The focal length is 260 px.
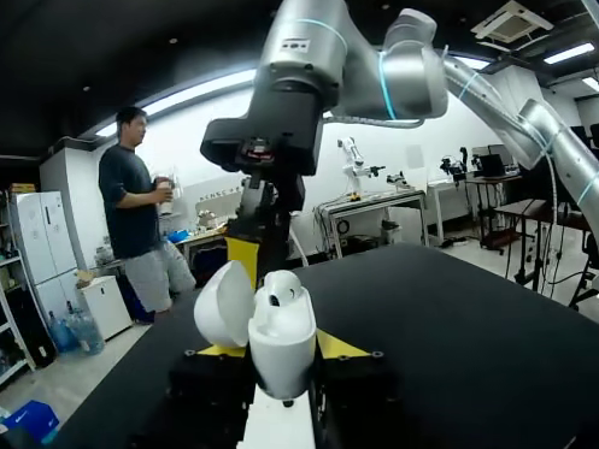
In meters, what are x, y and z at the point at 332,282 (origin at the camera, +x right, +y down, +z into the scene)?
(0.072, 0.126, 0.546)

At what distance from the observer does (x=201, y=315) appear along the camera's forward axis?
0.08 m

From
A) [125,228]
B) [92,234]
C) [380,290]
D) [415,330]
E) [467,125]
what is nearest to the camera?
[415,330]

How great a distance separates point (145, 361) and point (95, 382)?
184.5 cm

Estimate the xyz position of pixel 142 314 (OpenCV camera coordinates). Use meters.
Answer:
(-1.730, 0.990, 2.301)

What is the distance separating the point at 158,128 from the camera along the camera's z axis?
9.763ft

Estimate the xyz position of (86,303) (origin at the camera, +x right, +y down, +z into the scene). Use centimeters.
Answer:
(-212.3, 77.3, 178.0)

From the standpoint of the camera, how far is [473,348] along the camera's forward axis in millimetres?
217

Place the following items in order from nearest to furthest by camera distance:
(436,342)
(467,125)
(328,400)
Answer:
1. (328,400)
2. (436,342)
3. (467,125)

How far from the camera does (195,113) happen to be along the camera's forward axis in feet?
9.77

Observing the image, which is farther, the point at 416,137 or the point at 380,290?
the point at 416,137

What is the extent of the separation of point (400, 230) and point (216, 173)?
236.1 cm

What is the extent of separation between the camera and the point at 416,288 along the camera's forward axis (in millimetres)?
411

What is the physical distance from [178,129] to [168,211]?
1.12 meters

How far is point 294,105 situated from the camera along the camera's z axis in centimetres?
20.8

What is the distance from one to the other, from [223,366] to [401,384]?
220 millimetres

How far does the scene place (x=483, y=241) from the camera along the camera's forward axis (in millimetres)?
2269

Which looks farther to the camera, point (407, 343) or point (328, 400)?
point (407, 343)

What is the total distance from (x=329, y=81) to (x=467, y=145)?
12.582ft

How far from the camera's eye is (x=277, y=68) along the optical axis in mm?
209

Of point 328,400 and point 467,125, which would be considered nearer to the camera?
point 328,400

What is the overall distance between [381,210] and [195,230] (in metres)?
2.35

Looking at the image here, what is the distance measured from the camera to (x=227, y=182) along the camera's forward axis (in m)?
3.03
